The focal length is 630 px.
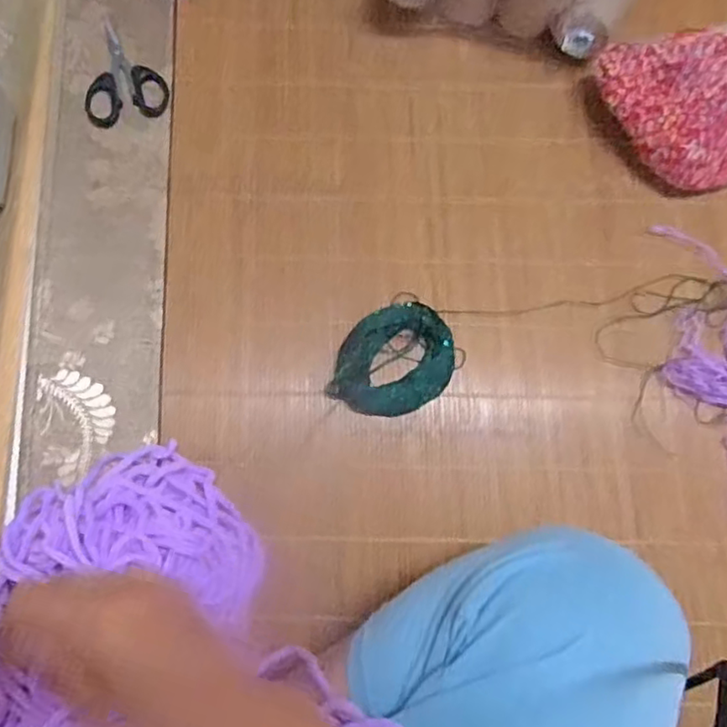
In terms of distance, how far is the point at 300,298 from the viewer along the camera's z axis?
1.806 feet

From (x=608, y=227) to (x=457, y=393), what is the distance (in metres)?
0.209

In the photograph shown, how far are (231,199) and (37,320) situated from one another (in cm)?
20.3

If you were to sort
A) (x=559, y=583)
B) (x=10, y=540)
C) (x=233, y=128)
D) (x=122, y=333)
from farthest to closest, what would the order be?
(x=233, y=128), (x=122, y=333), (x=10, y=540), (x=559, y=583)

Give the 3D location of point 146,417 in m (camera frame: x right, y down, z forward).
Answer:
(-0.185, 0.046, 0.513)

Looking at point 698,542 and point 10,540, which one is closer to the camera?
point 10,540

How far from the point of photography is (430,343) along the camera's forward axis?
546mm

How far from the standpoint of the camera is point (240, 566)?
0.484 meters

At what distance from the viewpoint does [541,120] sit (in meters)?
0.615

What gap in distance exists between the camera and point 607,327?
0.582 meters

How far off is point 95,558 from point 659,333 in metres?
0.498

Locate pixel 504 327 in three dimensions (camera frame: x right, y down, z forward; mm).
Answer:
(120, -31, 567)

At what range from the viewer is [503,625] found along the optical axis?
0.373 metres

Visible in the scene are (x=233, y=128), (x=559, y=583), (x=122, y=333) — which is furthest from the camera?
(x=233, y=128)

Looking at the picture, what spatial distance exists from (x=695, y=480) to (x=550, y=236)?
0.238 meters

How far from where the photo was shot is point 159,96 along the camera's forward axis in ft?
1.891

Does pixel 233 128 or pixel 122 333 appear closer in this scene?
pixel 122 333

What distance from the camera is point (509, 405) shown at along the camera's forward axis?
1.816 feet

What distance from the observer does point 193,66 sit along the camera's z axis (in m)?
0.586

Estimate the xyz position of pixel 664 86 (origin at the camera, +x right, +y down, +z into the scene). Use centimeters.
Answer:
(25.4, -23.8, 57.5)

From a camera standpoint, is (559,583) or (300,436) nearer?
(559,583)

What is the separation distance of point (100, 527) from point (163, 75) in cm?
42.3

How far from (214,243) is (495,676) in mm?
396
